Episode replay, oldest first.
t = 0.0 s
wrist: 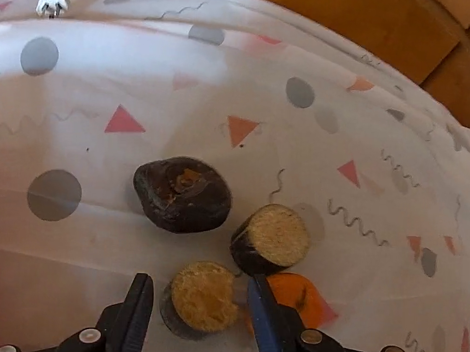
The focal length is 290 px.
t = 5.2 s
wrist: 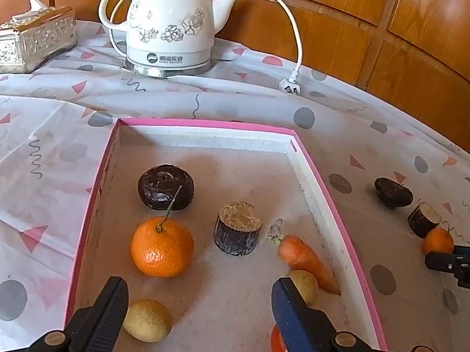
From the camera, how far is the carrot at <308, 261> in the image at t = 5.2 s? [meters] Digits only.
0.193

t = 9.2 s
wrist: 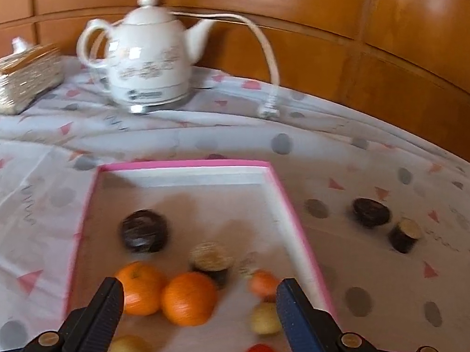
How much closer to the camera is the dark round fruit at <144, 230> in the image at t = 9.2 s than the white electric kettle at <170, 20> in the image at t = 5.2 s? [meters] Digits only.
0.120

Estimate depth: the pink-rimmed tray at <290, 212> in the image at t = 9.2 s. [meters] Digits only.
0.258

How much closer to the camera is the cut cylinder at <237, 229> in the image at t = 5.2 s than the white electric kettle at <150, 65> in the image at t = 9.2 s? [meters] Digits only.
0.207

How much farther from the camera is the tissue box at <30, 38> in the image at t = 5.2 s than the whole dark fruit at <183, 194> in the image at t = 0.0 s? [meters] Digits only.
0.257

